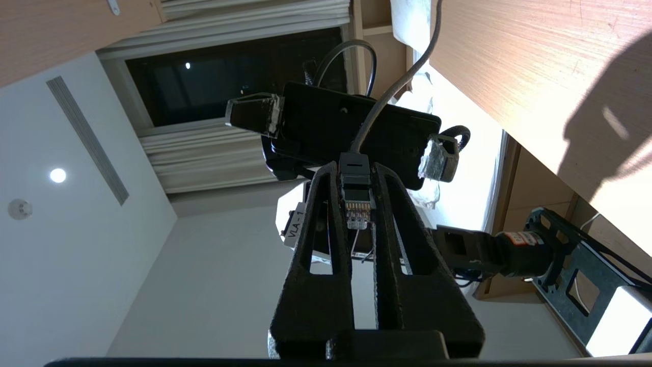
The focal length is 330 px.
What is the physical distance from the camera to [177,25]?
2.35m

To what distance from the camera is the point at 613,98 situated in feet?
1.33

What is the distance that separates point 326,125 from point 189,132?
2904 millimetres

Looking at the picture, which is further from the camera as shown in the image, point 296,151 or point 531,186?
point 531,186

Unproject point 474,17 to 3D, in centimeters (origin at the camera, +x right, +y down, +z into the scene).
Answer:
(34.0, -37.9, 74.2)

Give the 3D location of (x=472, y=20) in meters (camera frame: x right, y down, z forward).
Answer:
(0.341, -0.379, 0.755)

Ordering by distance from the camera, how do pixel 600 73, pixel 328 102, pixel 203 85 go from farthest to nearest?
pixel 203 85
pixel 600 73
pixel 328 102

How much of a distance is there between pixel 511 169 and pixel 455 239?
1.07 meters

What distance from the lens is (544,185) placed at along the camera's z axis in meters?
1.57

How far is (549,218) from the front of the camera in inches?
23.43

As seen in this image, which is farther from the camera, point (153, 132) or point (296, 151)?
point (153, 132)

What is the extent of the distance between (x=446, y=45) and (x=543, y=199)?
3.680 feet

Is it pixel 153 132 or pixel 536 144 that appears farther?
pixel 153 132

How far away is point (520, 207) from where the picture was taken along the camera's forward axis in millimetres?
1635

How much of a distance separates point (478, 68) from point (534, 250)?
1.402 feet

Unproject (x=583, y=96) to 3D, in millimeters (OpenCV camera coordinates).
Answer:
(361, -122, 453)

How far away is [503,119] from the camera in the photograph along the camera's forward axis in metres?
0.68

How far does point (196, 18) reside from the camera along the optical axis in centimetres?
233.4

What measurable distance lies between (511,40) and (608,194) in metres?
0.33

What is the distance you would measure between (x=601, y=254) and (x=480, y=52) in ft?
1.58

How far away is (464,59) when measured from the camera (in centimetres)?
83.2

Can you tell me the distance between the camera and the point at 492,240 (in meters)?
0.62

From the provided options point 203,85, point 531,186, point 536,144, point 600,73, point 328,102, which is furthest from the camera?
point 203,85
